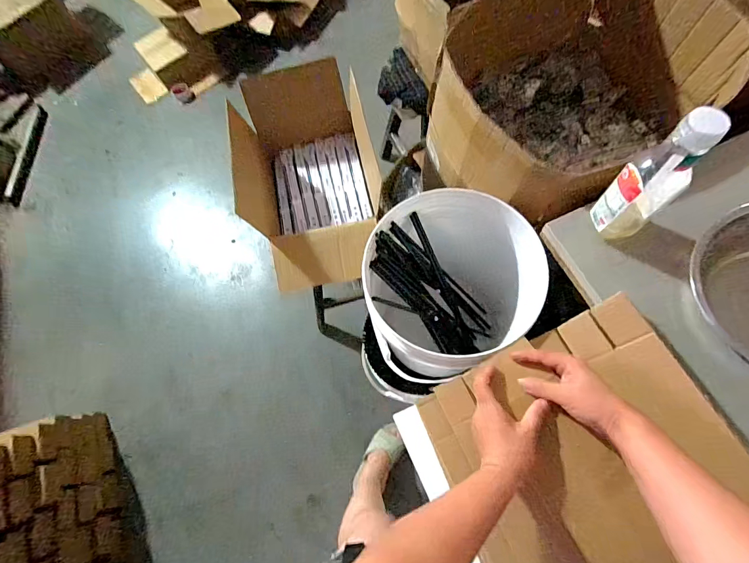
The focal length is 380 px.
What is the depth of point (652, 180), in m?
0.44
